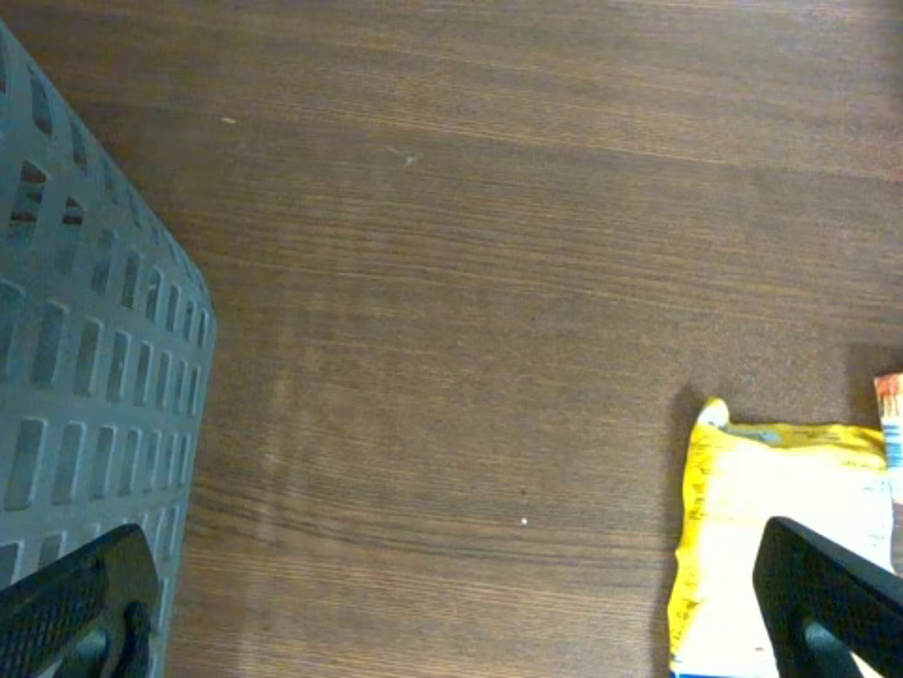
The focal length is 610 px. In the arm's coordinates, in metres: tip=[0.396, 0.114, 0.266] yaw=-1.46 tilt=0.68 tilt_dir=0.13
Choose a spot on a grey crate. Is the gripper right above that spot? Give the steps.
Grey crate: pixel (36, 330)
Where the gripper would land: (462, 501)
Offset right in the picture ~ -0.137 m
Offset up in the picture ~ 0.056 m
Picture right, in the arm's axes = (cos(yaw), sin(yaw)) = (cos(-1.46), sin(-1.46)) = (0.111, -0.994)
Picture up, in the arm's axes = (-sin(yaw), cos(yaw)) = (0.994, 0.111)
Move = offset right * picture right + offset up * picture up = -0.137 * (0.111, -0.994) + 0.056 * (0.994, 0.111) = (0.040, 0.142) m
Goal = tip + move = (0.396, 0.114) + (0.040, 0.142) = (0.436, 0.256) m
Distance to move = sqrt(0.040**2 + 0.142**2) = 0.148 m
Lined up (within 0.02 m)? 0.148 >= 0.02, so no
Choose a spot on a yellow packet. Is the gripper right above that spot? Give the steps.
Yellow packet: pixel (768, 469)
Where the gripper would land: (462, 501)
Offset right in the picture ~ 0.173 m
Offset up in the picture ~ 0.019 m
Picture right, in the arm's axes = (cos(yaw), sin(yaw)) = (cos(-1.46), sin(-1.46)) = (0.111, -0.994)
Picture up, in the arm's axes = (-sin(yaw), cos(yaw)) = (0.994, 0.111)
Move = offset right * picture right + offset up * picture up = 0.173 * (0.111, -0.994) + 0.019 * (0.994, 0.111) = (0.038, -0.170) m
Goal = tip + move = (0.396, 0.114) + (0.038, -0.170) = (0.434, -0.056) m
Distance to move = sqrt(0.038**2 + (-0.170)**2) = 0.174 m
Lined up (within 0.02 m)? 0.174 >= 0.02, so no
